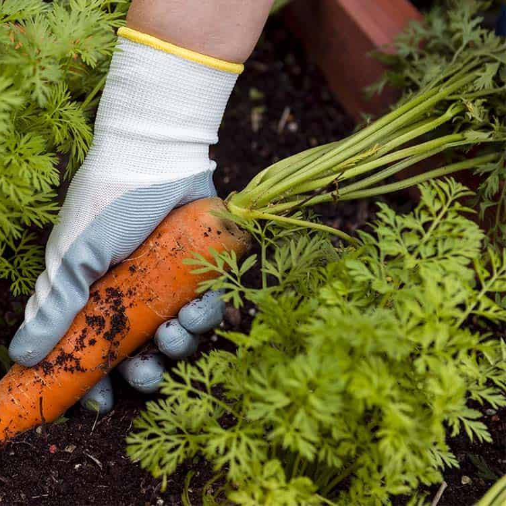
What's the range from the camera to the yellow trim on glove located at [178, 51], in inches?
around 25.1 inches

What's the range from the camera to the spot at pixel [452, 339], in inches?
around 21.1 inches

What's the range from the camera to the spot at pixel [146, 210], in inches?
around 25.8 inches

What's the range from the camera to the carrot located at [208, 233], in inches?
around 25.9 inches

